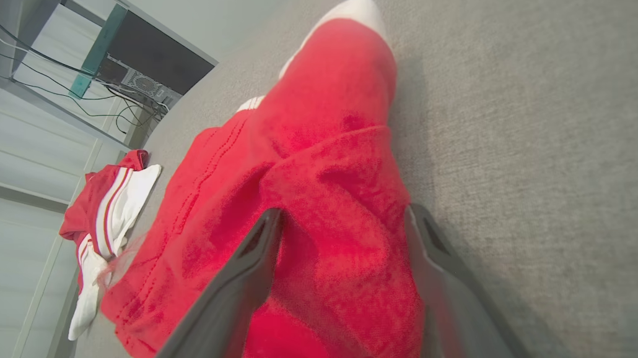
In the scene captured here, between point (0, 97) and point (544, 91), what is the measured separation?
284.6cm

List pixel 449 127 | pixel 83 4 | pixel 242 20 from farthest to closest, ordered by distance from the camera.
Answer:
pixel 83 4 > pixel 242 20 > pixel 449 127

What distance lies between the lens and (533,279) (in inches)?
3.08

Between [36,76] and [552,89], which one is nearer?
[552,89]

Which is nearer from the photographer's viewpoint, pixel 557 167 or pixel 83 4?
pixel 557 167

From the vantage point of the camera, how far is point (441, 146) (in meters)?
0.113

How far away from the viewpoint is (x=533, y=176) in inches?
3.41

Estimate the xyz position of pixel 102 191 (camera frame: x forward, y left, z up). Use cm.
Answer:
(41.9, 28.5, -1.7)

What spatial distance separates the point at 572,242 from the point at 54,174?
9.119 ft

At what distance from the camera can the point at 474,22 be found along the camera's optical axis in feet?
0.406

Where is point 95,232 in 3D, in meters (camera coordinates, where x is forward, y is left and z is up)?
(0.382, 0.269, -0.065)

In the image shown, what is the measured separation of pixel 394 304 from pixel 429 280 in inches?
0.65

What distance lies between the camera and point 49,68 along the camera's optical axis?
84.91 inches

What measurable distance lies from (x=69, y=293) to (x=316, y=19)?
2.563 metres

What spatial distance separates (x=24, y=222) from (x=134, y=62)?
152.0 centimetres

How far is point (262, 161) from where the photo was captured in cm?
10.6

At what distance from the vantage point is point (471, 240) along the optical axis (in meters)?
0.093

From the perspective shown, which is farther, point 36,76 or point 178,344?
point 36,76

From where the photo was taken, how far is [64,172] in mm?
2185

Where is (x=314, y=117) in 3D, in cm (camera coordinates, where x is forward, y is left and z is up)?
(10.3, 0.1, 2.0)

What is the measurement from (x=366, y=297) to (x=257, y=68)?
0.249 meters

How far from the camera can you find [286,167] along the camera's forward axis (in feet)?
0.322

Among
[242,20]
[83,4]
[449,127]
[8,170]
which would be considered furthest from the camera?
[8,170]
